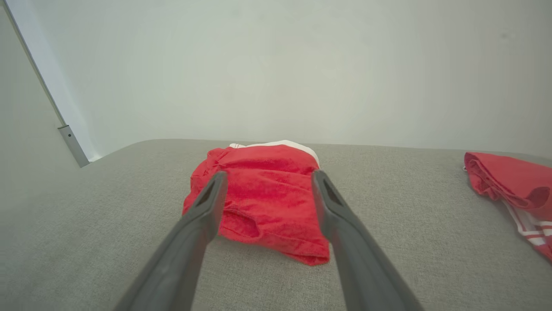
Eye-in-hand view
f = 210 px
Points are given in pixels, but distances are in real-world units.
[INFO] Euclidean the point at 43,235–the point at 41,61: 106.5cm
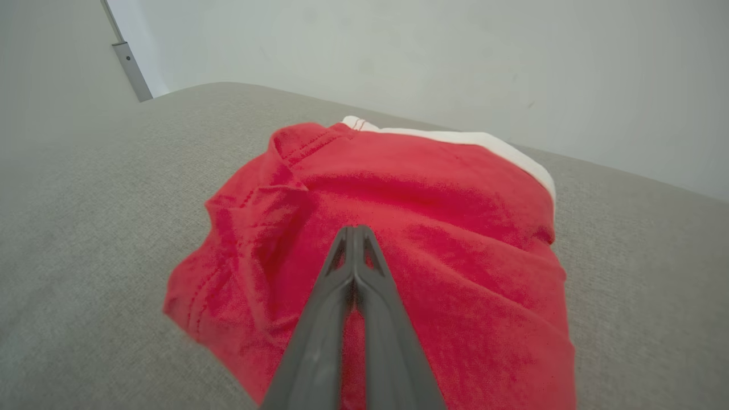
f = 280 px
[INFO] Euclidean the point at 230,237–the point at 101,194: 23.4cm
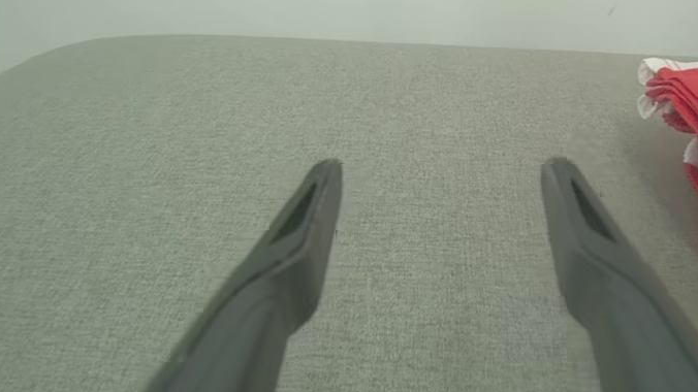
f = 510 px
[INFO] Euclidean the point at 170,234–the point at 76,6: 54.8cm
